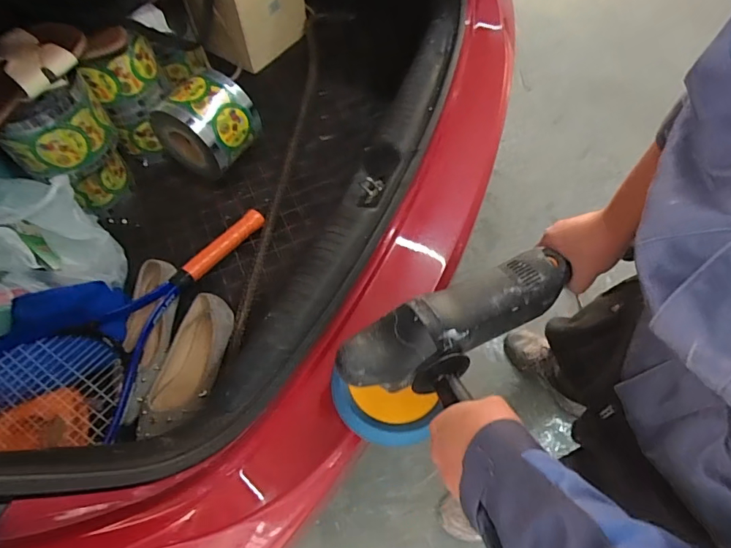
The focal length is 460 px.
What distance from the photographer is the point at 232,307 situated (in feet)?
2.562

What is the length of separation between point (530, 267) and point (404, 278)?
0.901 feet

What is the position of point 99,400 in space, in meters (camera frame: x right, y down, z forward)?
(-0.371, 0.177, 0.636)

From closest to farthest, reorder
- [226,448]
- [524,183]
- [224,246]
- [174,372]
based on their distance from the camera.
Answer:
[226,448] → [174,372] → [224,246] → [524,183]

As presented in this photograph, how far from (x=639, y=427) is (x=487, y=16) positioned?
0.736m

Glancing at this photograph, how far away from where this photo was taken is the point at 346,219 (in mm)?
657

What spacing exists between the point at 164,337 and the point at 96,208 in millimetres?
338

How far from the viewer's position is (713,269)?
0.199 m

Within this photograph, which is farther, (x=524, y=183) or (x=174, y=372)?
(x=524, y=183)

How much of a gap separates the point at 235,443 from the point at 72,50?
0.641 m

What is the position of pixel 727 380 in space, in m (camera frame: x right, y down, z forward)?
(0.149, 0.044, 0.187)

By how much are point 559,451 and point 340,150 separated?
2.942 ft

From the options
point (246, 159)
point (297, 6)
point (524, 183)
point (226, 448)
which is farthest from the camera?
point (524, 183)

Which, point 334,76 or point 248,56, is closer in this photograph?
point 334,76

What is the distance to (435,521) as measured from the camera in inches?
40.07

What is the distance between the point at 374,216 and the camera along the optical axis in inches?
26.02

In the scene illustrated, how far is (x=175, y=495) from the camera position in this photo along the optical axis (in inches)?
17.94

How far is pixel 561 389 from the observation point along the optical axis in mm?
967

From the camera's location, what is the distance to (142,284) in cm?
77.5

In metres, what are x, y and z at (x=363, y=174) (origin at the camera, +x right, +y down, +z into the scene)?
(-0.003, -0.162, 0.746)

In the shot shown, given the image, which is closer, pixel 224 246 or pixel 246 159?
pixel 224 246

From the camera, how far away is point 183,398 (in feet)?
2.387

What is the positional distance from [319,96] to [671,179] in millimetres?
858
